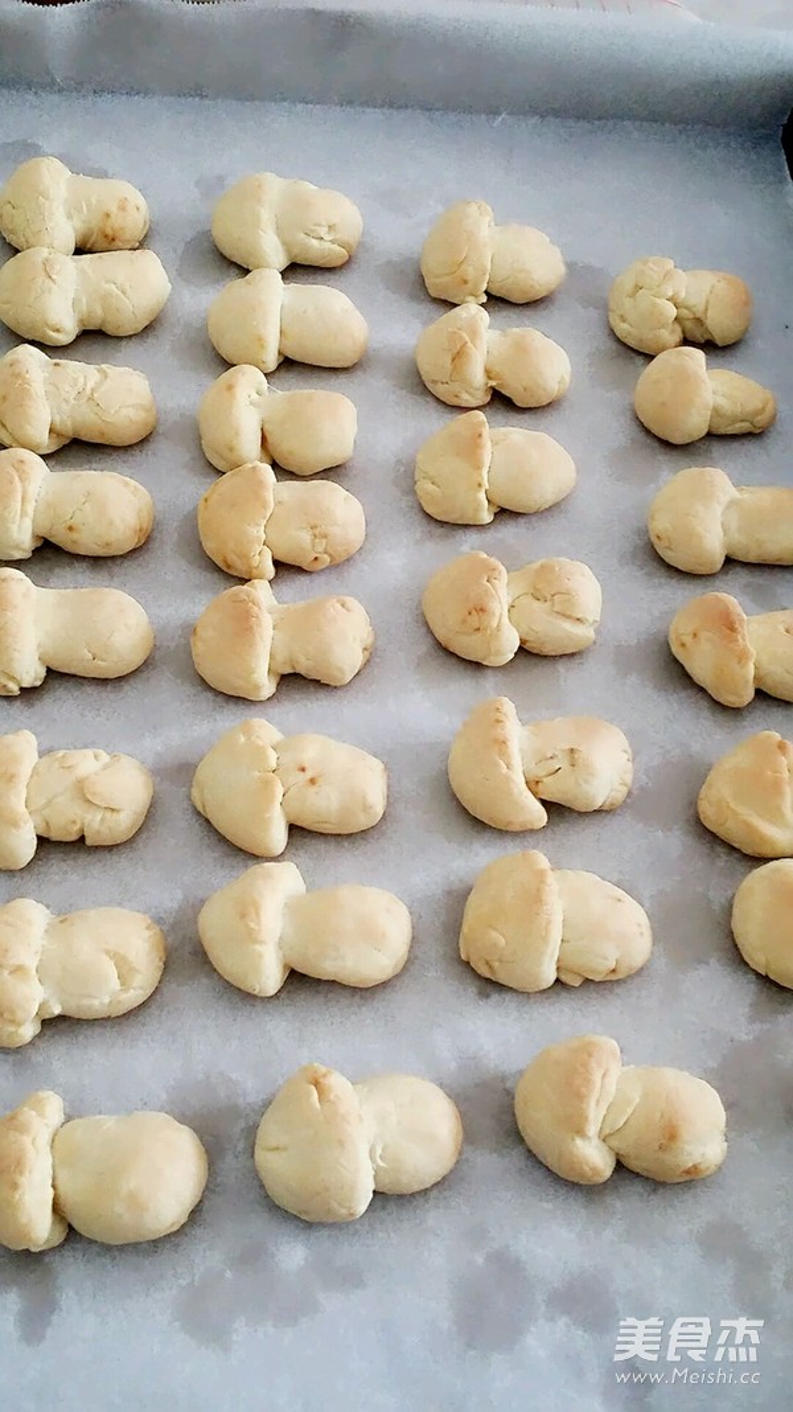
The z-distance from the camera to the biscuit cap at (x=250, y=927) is 41 centimetres.
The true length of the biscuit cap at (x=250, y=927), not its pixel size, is 3 centimetres.
